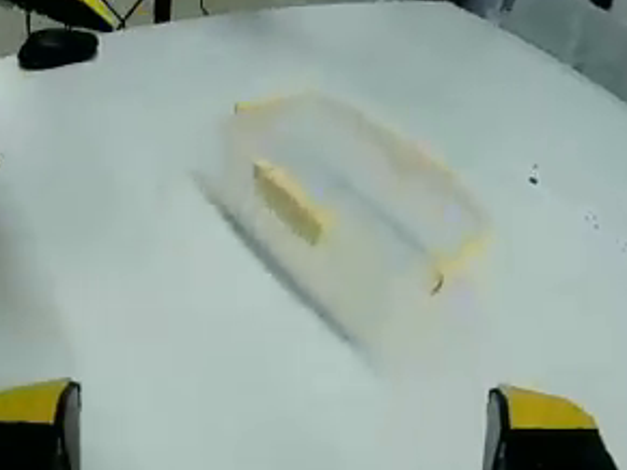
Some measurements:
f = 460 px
Query: Give the 3D distance separating the spot at 26,294 and the spot at 576,218.
Result: I'd say 490 millimeters.
Query: How far is the spot at 259,434 from where the picture was taken?
Result: 219 millimeters from the camera.
Query: is the spot at 330,350 more distant from the lens than the spot at 576,218
(Y/N)
Result: N.
Query: Is it the case that the spot at 350,440 is closer to the camera than the spot at 147,54? (Y/N)
Result: Y.
Query: What's the depth of the spot at 179,412 in this frame?
Result: Roughly 216 millimeters.
Query: Kindly provide the distance between the spot at 330,350 and the spot at 179,412.
Result: Close to 95 millimeters.
Query: Is the camera more than 500 millimeters away from the spot at 26,294? (Y/N)
Result: N.
